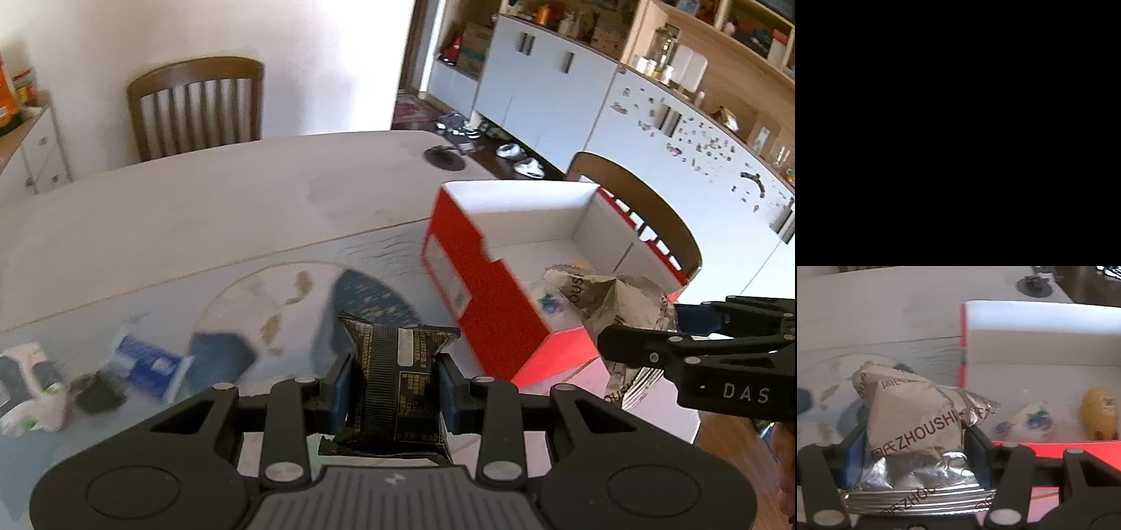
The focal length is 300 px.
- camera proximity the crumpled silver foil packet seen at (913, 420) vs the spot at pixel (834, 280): crumpled silver foil packet seen at (913, 420)
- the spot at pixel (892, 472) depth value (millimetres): 119
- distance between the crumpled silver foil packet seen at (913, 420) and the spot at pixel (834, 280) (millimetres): 658
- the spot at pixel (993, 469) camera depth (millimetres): 100
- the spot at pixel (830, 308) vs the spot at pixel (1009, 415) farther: spot at pixel (830, 308)
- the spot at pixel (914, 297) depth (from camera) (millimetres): 583
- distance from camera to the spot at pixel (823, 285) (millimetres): 635
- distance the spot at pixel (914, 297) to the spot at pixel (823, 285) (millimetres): 251
